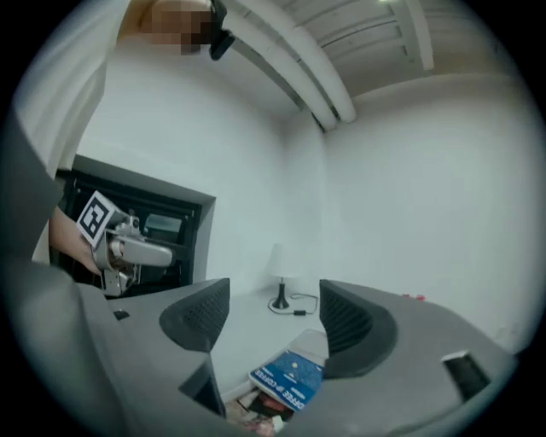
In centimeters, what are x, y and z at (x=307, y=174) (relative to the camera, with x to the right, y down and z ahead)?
(29.5, -36.1, 105.6)

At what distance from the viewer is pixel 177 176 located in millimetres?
565

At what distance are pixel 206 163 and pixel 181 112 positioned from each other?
40.7cm

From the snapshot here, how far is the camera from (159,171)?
49.9 centimetres

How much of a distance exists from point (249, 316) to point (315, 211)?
79.0 cm

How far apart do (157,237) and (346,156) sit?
5.410 feet

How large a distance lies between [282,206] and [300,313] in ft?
2.855

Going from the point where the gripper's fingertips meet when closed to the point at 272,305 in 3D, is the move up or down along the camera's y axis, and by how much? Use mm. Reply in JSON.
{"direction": "down", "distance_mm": 448}

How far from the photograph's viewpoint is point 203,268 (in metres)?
0.667

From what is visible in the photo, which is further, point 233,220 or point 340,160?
point 340,160

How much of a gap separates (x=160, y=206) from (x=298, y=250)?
888 mm

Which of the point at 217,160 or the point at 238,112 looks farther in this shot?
the point at 238,112

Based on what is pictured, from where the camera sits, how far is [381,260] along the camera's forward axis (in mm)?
701

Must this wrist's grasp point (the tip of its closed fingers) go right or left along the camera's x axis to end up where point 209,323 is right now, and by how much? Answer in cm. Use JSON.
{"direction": "left", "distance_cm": 3.2}

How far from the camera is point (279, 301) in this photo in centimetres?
63.6

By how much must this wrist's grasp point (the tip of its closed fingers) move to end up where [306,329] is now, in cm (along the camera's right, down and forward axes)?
(11.4, 30.9, 22.0)

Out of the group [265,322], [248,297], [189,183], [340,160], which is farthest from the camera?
[340,160]

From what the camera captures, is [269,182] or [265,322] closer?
[265,322]

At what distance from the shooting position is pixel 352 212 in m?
0.919

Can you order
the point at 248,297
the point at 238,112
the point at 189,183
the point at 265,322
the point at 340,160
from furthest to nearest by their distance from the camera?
the point at 340,160 → the point at 238,112 → the point at 248,297 → the point at 189,183 → the point at 265,322

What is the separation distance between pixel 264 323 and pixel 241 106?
158.3 cm

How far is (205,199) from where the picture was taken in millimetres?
766

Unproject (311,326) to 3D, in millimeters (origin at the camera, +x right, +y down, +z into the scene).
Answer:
(166, 476, 441)

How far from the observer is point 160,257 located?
0.406 feet

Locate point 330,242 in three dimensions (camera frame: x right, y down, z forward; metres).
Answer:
(0.450, 0.208, 0.949)

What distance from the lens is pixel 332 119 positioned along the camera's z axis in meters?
1.079

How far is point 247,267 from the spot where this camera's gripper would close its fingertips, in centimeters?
80.3
